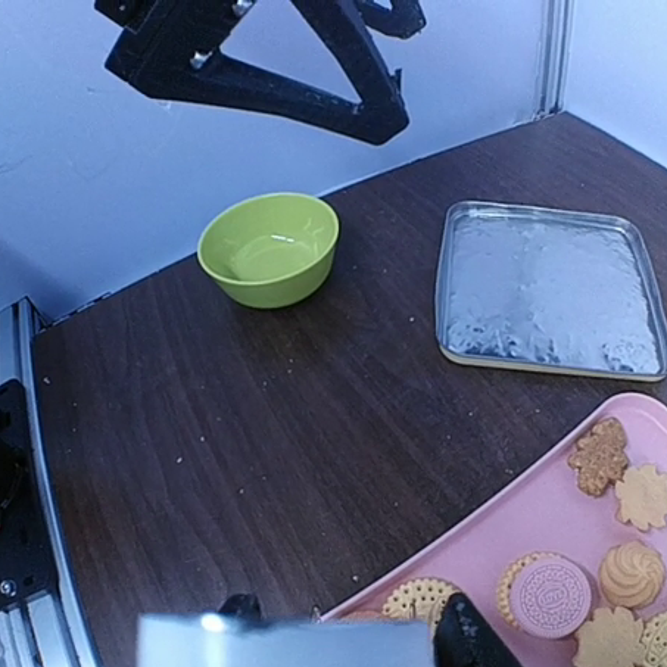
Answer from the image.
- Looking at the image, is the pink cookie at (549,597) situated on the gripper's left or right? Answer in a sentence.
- Relative to the gripper, the pink cookie at (549,597) is on the right.
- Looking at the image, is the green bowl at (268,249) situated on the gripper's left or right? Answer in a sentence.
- Relative to the gripper, the green bowl at (268,249) is on the left.
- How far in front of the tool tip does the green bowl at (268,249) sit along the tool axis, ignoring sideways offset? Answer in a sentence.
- In the gripper's forward direction, the gap from the tips to the green bowl at (268,249) measures 0.361 m.
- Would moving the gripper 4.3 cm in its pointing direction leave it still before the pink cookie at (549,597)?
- Yes.
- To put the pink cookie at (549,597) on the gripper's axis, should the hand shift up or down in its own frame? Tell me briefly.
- Move the gripper down.
